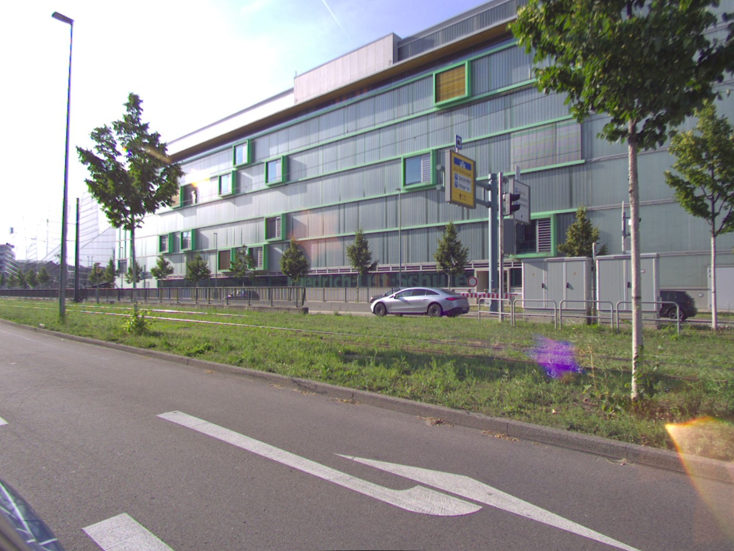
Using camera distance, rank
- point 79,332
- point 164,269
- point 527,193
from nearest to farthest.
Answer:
1. point 79,332
2. point 527,193
3. point 164,269

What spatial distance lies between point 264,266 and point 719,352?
181ft

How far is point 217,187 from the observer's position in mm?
67840

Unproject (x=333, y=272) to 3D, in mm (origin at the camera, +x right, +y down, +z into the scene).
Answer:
(-3760, -269, 52560)

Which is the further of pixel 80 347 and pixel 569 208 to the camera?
pixel 569 208

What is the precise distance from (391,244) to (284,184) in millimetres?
19062

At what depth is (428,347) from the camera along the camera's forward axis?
10586mm

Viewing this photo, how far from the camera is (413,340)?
12.0 m

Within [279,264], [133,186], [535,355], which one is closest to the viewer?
[535,355]

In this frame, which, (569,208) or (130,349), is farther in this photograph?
(569,208)

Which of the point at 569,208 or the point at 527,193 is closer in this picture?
the point at 527,193

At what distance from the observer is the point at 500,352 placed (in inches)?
386

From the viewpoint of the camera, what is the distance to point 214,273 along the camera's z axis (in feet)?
227

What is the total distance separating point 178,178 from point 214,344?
18.5 feet

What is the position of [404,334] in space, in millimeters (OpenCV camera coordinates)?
(1103, 1662, 13420)

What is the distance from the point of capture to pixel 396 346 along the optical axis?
10.8 metres

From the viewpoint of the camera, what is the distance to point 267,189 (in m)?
60.7

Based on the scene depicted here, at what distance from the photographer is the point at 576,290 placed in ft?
48.9

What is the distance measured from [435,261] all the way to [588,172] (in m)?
15.2

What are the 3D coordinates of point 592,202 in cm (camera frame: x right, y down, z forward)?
(1717, -541, 3459)

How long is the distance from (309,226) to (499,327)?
42209mm

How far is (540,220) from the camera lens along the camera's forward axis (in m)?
36.6

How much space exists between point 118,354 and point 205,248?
64539 mm
